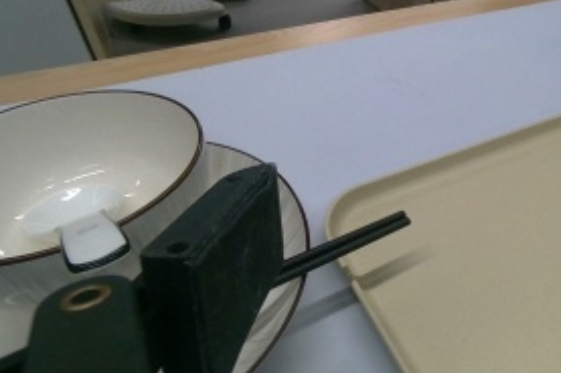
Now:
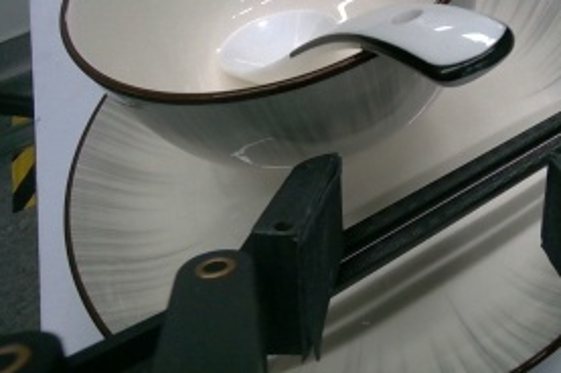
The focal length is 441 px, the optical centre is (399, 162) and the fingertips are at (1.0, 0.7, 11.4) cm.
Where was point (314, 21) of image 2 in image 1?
[108, 194]
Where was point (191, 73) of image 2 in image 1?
out of view
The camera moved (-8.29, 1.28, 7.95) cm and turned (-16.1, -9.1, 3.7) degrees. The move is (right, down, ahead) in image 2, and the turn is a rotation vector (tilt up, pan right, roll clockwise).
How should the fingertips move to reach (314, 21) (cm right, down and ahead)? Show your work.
Same point in image 1: (108, 194)
Lens distortion: small
Without the rotation = (108, 194) rotated by (16.1, 9.1, -3.7) degrees = (195, 87)
Disparity in x = 195 - 314 = -119 px
Pixels from centre = 195 - 399 = -204 px
Depth = (focal length * move right - pixels from centre * move ahead) / disparity = (441 * (-8.29) - (-204) * 7.95) / (-119) = (-3655.89 - (-1621.8)) / (-119) = -2034.09 / (-119) = 17.1 cm
Right of the camera = (x - centre x) * depth / focal length = (314 - 399) * 17.1 / 441 = -3.3 cm
Down from the camera = (y - centre y) * depth / focal length = (21 - 162) * 17.1 / 441 = -5.5 cm
Offset = (right, down, depth) - fingertips = (-3.3, -5.5, 17.1) - (1.0, 0.7, 11.4) = (-4.3, -6.2, 5.7) cm
Between the fingers? no
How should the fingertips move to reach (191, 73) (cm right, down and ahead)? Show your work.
Same point in image 1: out of view, so can't triangulate
Depth ≈ 14.6 cm
Right of the camera = (x - centre x) * depth / focal length = (191 - 399) * 14.6 / 441 = -6.9 cm
Down from the camera = (y - centre y) * depth / focal length = (73 - 162) * 14.6 / 441 = -2.9 cm
Offset = (right, down, depth) - fingertips = (-6.9, -2.9, 14.6) - (1.0, 0.7, 11.4) = (-7.9, -3.6, 3.2) cm
Between the fingers? no
